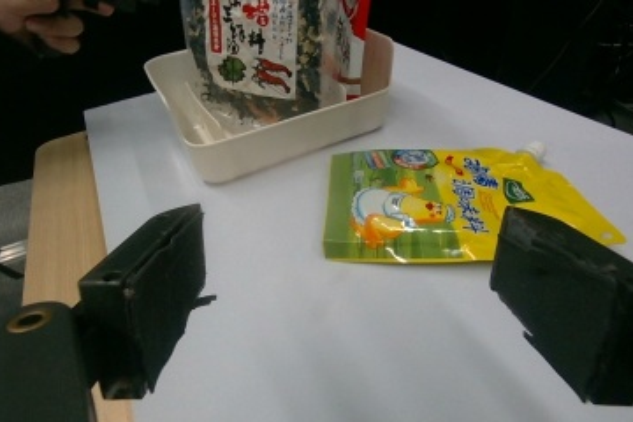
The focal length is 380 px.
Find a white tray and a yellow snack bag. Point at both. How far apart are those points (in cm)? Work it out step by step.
White tray: pixel (229, 155), depth ≈ 34.8 cm
Yellow snack bag: pixel (419, 201), depth ≈ 30.0 cm
Offset across the image ≈ 16.5 cm
Depth offset = 34.8 - 30.0 = 4.8 cm
Total distance = √(offset across the image² + depth offset²) = √(16.5² + 4.8²) = 17.2 cm
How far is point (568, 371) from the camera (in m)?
0.070
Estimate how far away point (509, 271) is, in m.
0.086
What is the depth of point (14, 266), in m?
1.191
